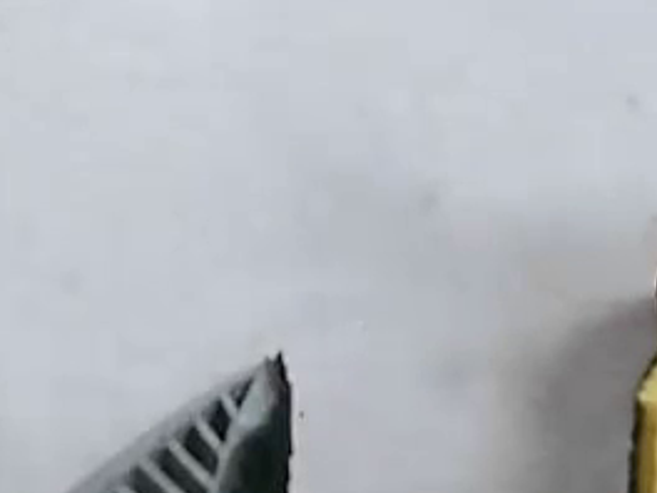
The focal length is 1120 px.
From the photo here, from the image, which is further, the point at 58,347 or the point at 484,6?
the point at 484,6

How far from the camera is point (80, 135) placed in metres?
0.30

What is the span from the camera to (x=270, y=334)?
26.1 centimetres

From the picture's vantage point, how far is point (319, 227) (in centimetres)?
28.0

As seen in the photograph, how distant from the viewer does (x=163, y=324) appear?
26.2 centimetres

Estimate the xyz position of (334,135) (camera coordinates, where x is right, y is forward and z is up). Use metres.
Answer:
(0.002, 0.300, 0.030)

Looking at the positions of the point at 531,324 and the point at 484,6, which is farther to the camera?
the point at 484,6

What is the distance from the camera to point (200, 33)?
325 mm

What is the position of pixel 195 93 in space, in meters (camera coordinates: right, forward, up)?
(-0.037, 0.310, 0.042)

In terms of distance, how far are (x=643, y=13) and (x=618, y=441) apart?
0.15m

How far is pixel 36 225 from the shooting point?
0.28 meters

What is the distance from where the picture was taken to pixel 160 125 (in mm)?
301

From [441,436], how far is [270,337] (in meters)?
0.05

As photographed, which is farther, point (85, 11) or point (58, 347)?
point (85, 11)

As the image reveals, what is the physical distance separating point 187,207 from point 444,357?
76 millimetres

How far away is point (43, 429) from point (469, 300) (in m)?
0.10

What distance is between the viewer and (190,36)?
32.4 cm

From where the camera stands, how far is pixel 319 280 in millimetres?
270

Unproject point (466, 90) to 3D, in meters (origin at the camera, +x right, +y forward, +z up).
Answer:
(0.039, 0.311, 0.043)
